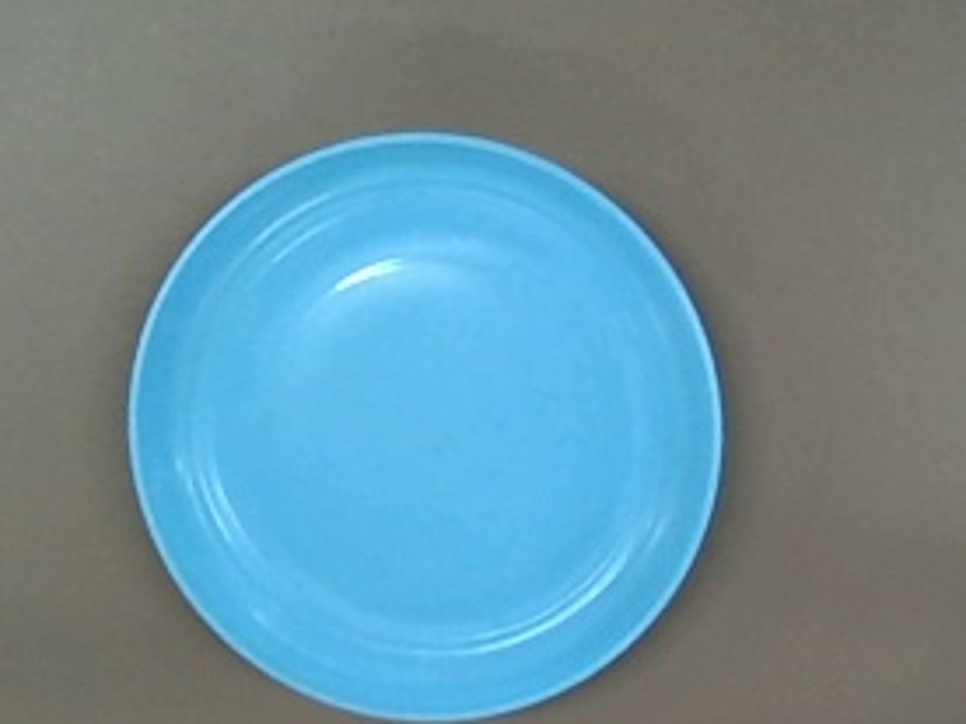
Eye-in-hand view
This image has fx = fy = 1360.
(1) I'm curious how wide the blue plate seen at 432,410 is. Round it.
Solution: 20 cm.
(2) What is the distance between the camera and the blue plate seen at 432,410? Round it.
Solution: 47 cm.
